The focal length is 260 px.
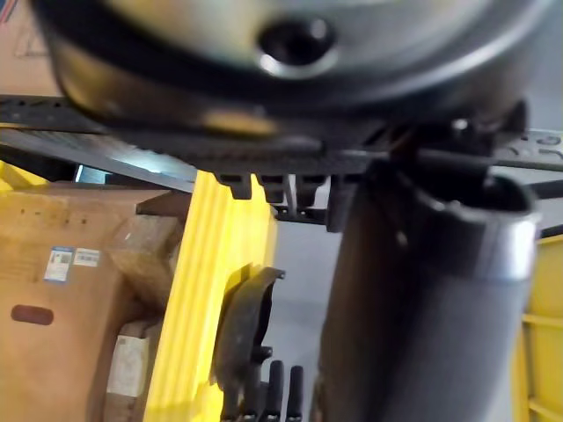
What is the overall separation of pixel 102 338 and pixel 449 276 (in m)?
0.558

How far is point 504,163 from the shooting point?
0.313 m

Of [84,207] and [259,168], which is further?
[84,207]

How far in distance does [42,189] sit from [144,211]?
23.0 centimetres

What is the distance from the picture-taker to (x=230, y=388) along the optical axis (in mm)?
273

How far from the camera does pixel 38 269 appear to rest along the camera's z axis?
18.33 inches

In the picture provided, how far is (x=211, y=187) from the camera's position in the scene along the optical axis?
0.299 m

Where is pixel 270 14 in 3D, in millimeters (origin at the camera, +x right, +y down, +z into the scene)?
(-4, -33, 40)

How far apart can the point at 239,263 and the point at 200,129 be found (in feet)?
1.033

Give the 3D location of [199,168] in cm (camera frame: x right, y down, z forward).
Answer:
(-2.7, -1.7, 7.5)

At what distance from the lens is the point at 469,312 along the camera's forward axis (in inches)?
1.80

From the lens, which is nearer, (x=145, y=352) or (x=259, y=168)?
(x=259, y=168)

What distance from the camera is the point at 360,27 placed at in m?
0.040

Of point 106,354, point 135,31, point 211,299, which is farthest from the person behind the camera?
point 106,354

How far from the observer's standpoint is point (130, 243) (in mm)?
432

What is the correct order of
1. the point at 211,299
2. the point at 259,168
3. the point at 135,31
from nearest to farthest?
1. the point at 135,31
2. the point at 259,168
3. the point at 211,299

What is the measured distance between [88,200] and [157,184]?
0.422ft

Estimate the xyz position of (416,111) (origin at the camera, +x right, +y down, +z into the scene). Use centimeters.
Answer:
(2.3, -2.2, 4.9)

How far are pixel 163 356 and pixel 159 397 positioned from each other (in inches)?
1.43

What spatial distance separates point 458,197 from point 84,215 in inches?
23.39

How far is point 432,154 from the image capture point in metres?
0.051

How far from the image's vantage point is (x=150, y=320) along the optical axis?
0.511 metres

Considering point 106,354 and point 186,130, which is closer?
point 186,130
